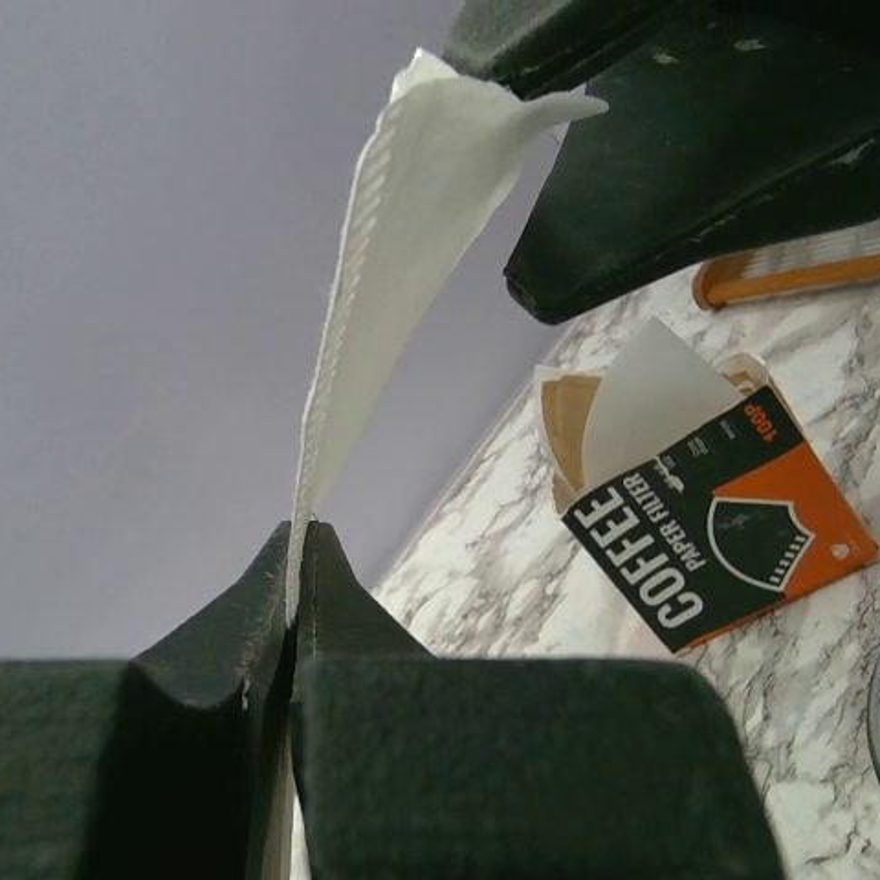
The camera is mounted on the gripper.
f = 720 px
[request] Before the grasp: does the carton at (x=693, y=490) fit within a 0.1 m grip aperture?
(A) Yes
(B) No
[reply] B
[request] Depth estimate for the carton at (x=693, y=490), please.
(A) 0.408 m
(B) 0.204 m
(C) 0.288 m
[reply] A
